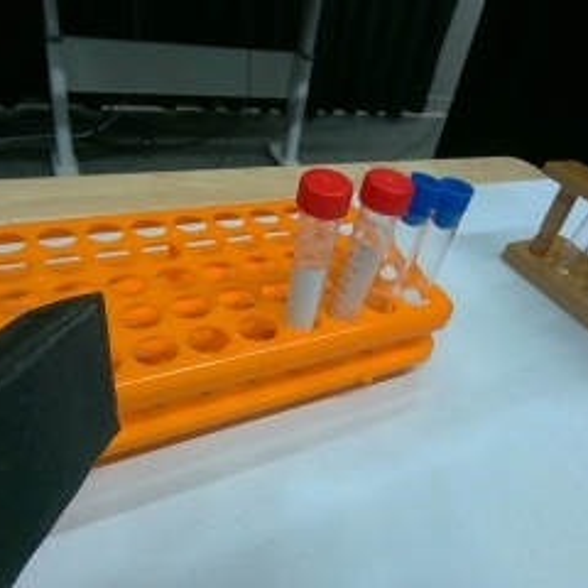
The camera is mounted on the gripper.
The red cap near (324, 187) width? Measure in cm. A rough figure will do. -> 2cm
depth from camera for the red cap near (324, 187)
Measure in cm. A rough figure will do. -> 20cm
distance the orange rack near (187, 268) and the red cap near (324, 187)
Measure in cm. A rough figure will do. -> 10cm
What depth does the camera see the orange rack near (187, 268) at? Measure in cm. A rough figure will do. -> 26cm
